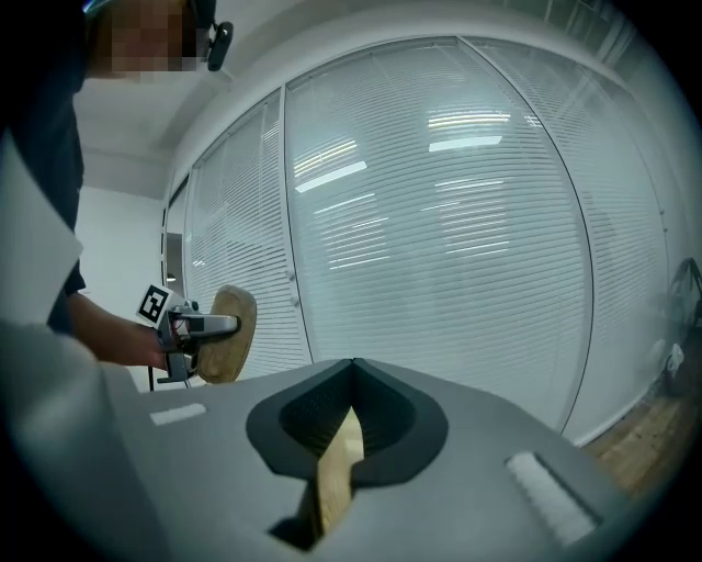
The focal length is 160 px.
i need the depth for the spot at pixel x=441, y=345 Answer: It's roughly 43.6 cm from the lens.
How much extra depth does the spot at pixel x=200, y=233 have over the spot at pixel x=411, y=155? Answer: It's 49.3 cm deeper.
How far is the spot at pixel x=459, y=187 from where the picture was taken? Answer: It's 40.4 cm away.
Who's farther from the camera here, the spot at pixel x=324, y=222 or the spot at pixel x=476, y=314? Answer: The spot at pixel x=324, y=222 is more distant.
